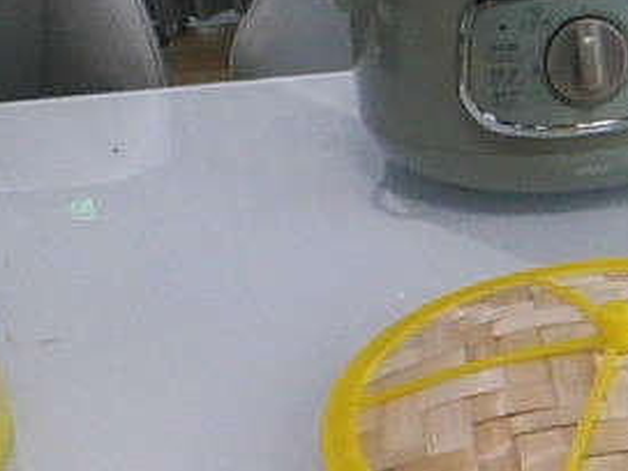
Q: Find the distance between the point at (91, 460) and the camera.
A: 0.457 metres
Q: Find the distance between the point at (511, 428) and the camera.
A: 0.372 metres
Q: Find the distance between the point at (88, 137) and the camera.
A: 0.836 metres
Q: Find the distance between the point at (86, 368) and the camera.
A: 0.525 metres
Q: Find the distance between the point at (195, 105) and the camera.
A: 0.867 metres
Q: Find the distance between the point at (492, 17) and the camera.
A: 0.548 metres
